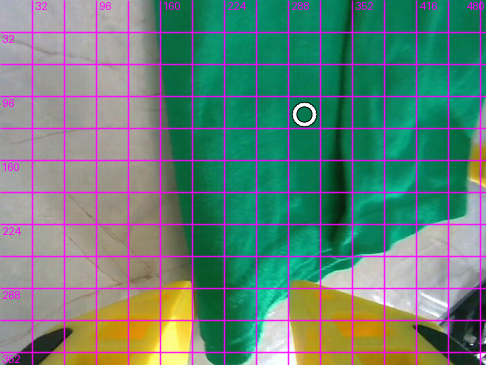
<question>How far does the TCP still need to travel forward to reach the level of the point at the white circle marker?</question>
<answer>Estimated 50 mm.</answer>
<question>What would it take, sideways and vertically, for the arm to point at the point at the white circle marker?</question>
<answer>Correction is 25 mm right and 45 mm up.</answer>
